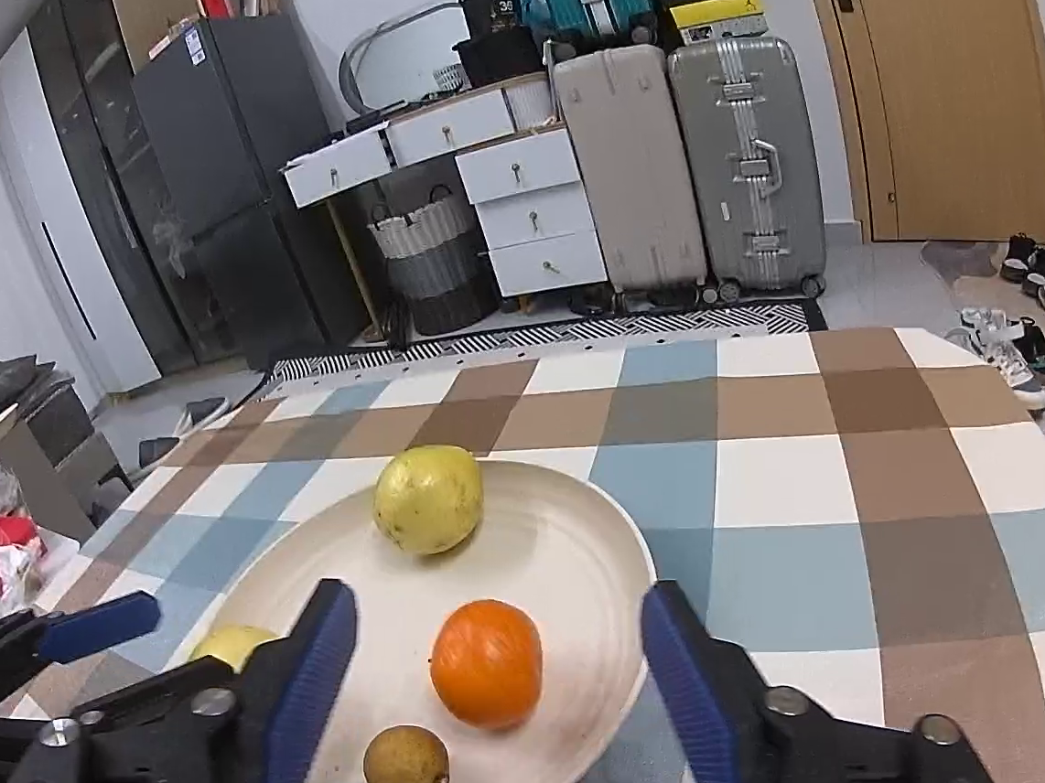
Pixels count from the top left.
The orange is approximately 0.04 metres in width.
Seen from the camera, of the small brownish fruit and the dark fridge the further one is the dark fridge.
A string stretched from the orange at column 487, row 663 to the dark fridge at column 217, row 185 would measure 2.36 metres.
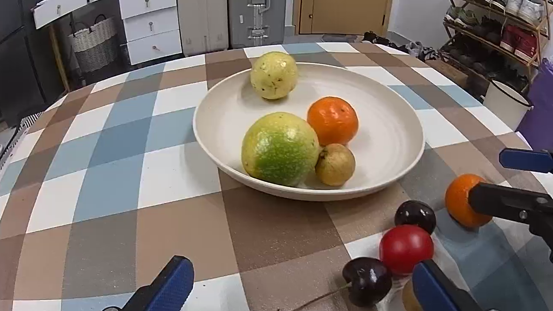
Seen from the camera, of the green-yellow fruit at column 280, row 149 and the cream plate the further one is the cream plate.
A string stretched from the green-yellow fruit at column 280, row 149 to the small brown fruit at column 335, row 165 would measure 0.05 metres.
